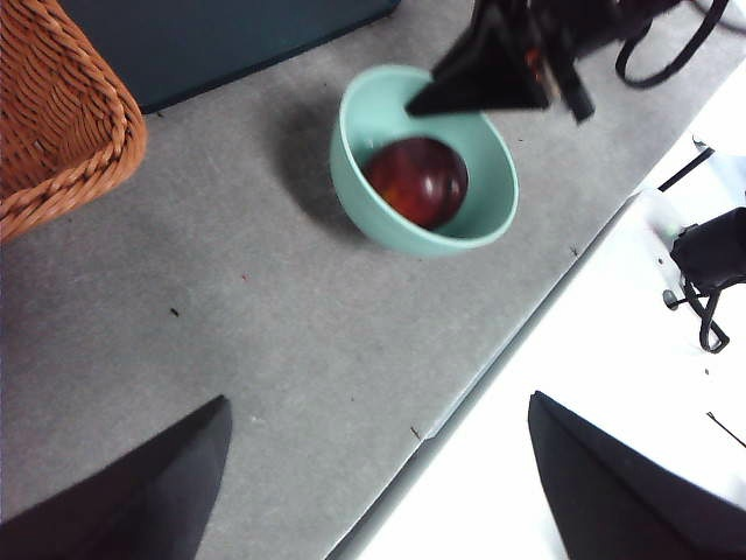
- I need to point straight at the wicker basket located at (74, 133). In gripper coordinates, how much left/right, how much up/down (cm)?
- 15.0 centimeters left, 4.7 centimeters up
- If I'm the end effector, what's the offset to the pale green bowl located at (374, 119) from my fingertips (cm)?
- 0.6 centimeters left, 4.9 centimeters up, 24.6 centimeters forward
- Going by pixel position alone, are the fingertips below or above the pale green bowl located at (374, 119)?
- below
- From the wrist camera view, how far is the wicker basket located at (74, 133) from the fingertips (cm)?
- 22.6 centimeters
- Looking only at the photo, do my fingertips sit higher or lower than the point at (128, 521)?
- higher
